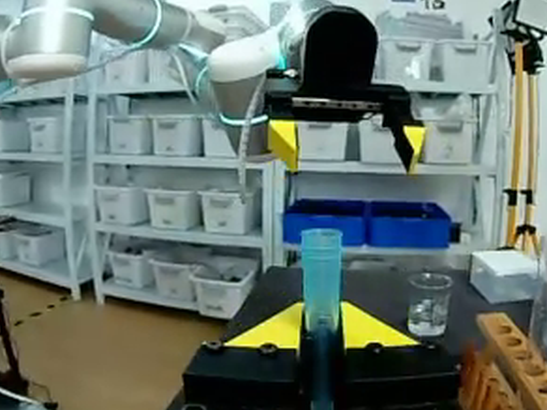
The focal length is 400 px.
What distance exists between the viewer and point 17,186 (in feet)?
8.891

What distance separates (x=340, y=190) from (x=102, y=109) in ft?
5.695

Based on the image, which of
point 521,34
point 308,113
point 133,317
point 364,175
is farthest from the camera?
point 364,175

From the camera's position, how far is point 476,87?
5.697 feet

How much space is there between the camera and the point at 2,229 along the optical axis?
2.668m

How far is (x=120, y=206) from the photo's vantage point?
223.5 cm

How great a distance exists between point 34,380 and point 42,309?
2.815 ft

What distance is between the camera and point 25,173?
286.3 centimetres

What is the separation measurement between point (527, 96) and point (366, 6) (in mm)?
1197

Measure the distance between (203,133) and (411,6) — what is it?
5.140 ft

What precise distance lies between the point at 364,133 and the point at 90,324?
1.863 meters

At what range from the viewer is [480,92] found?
1.733 m

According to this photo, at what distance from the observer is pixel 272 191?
2.051 m

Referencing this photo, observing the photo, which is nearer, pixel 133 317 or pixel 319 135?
pixel 319 135

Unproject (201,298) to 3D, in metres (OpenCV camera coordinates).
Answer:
(-0.398, 0.510, 2.094)

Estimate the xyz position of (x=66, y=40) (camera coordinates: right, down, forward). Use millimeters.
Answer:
(-309, -226, 482)

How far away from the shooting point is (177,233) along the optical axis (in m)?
2.184

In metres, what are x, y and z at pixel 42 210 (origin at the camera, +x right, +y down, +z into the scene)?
(-1.716, 0.083, 2.568)

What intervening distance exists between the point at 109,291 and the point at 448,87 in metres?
2.340

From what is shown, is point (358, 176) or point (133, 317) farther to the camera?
point (358, 176)

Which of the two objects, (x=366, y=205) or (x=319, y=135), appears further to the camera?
(x=366, y=205)

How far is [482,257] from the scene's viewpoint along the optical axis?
2.236 feet

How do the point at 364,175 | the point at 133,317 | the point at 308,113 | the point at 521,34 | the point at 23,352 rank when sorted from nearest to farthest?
1. the point at 308,113
2. the point at 521,34
3. the point at 23,352
4. the point at 133,317
5. the point at 364,175
